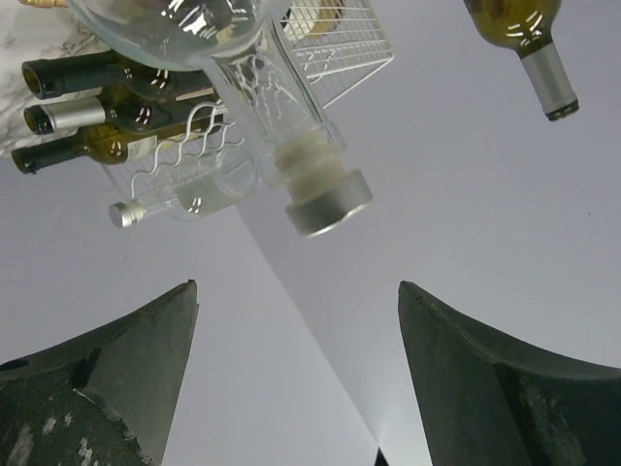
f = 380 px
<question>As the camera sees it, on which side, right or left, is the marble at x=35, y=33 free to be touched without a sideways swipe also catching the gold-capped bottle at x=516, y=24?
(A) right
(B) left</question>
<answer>(B)</answer>
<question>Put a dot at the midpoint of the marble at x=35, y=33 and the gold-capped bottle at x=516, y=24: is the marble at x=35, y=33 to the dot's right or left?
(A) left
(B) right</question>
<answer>(A)</answer>
